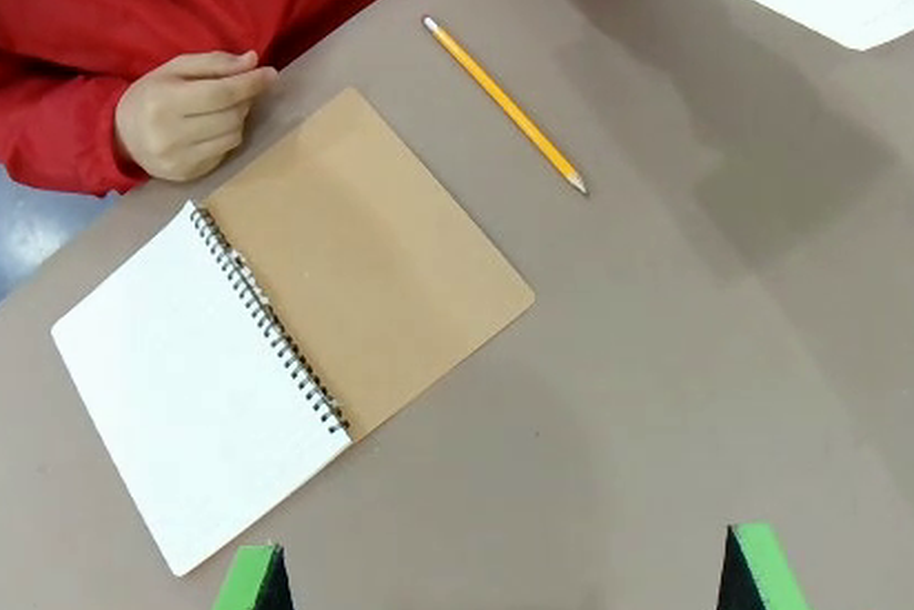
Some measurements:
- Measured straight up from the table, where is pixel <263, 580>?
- 32 cm
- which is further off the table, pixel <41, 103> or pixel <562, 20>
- Pixel <41, 103>
